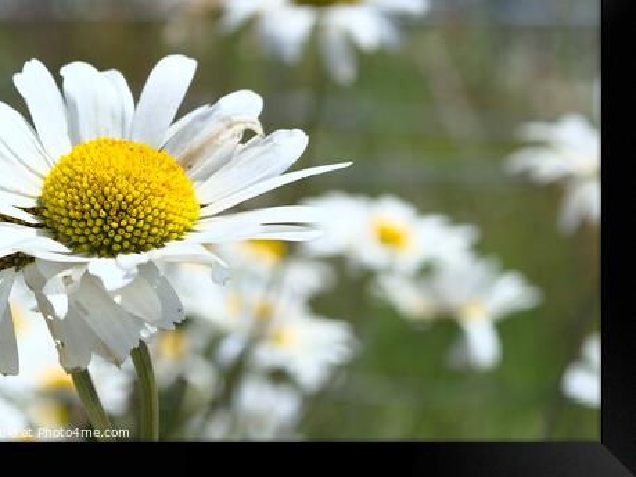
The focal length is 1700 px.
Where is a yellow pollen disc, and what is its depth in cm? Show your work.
Location: (117, 198)
Endpoints: (42, 197), (197, 200)
Size in pixels = sqrt((197 - 42)**2 + (200 - 197)**2) = 155 px
Real size ~ 1.9 cm
Distance = focal length * real size / size in pixels = 1700 * 1.9 / 155 = 20.8 cm
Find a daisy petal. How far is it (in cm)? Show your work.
Location: (266, 187)
Endpoints: (200, 212), (351, 162)
Size in pixels = sqrt((351 - 200)**2 + (212 - 162)**2) = 159 px
Real size ~ 1.9 cm
Distance = focal length * real size / size in pixels = 1700 * 1.9 / 159 = 20.3 cm
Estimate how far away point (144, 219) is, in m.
0.208
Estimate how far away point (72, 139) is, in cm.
21.8
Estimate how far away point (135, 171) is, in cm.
21.0
